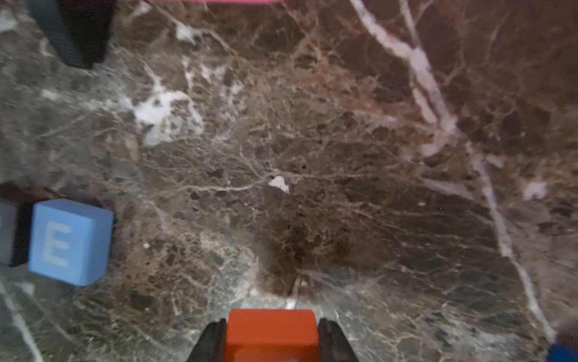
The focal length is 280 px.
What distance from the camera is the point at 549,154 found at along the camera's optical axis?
4.62 inches

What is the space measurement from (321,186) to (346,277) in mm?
39

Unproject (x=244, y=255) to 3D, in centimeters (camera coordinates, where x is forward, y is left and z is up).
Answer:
(12.9, 2.1, -3.2)

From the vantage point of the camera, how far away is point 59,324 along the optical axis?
0.457 feet

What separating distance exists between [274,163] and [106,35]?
94mm

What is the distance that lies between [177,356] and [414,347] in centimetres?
11.0

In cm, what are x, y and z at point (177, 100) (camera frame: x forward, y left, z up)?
(12.4, 5.1, 3.4)

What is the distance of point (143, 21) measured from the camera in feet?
0.400

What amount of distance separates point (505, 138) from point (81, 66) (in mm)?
176

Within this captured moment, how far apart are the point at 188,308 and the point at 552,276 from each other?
0.511 ft

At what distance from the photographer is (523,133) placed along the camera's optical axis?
0.117 m

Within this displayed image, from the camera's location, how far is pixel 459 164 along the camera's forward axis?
120 mm

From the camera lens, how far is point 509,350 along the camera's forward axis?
126mm

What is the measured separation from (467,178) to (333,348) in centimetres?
8.4

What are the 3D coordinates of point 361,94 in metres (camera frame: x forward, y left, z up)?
(0.119, -0.029, 0.033)

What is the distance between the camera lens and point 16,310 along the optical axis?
140mm

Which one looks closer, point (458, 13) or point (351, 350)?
point (351, 350)

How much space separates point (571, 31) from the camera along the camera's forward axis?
11.3cm

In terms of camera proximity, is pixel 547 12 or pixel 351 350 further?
pixel 547 12

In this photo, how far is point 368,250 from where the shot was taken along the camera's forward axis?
0.125m
